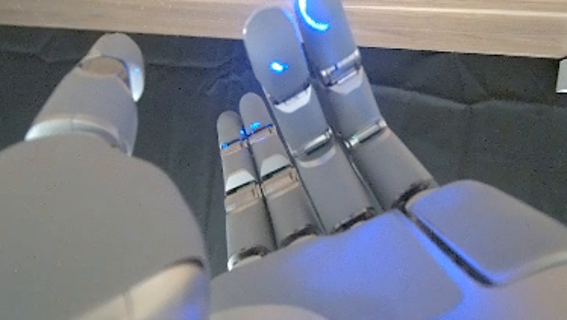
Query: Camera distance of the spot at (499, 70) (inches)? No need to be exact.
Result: About 20 inches.
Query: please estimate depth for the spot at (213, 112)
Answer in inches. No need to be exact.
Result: Approximately 24 inches.
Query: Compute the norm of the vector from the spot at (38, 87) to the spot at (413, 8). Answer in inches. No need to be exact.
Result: The distance is about 28 inches.
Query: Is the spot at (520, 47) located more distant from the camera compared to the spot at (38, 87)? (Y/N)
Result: N
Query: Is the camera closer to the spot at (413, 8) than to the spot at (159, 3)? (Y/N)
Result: Y
